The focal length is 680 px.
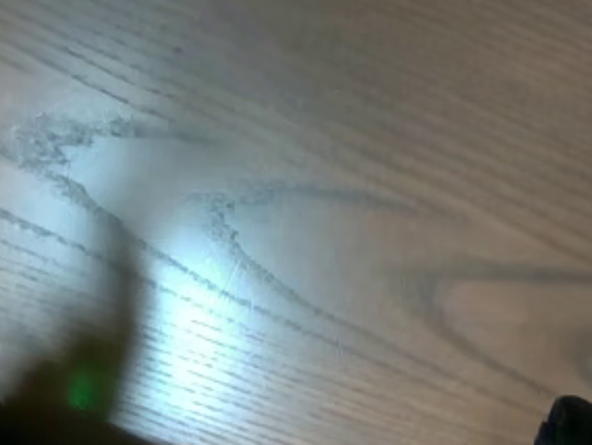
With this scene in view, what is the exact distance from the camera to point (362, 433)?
403 millimetres

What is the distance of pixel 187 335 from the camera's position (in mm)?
365

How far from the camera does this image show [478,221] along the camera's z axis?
1.155 feet

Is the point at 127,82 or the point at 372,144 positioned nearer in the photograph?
the point at 127,82

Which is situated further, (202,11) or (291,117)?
(291,117)

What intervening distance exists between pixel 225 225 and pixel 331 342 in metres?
0.090

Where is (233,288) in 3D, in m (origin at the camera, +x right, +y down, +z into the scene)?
(-0.034, 0.034, 0.355)

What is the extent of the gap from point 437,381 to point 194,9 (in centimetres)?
24.1

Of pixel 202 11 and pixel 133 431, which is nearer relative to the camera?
pixel 202 11

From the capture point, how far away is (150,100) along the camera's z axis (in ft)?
1.014

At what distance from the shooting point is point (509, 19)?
1.020 ft

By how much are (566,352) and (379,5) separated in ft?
0.715

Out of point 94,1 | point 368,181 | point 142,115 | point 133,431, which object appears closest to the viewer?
point 94,1

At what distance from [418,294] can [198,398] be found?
0.443ft

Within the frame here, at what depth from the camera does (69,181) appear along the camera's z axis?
0.321 m

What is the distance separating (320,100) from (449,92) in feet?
0.195

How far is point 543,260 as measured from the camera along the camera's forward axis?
0.365 metres

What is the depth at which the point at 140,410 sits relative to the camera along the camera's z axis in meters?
0.383

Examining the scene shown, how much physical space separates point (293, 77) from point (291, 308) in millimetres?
124

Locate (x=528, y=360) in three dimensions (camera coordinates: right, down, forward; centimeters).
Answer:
(12.5, 7.5, 39.1)

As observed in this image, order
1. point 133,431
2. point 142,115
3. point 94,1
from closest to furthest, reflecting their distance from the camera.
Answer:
point 94,1
point 142,115
point 133,431

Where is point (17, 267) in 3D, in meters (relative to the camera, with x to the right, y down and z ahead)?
(-0.146, 0.024, 0.338)

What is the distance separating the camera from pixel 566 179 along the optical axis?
1.139 ft
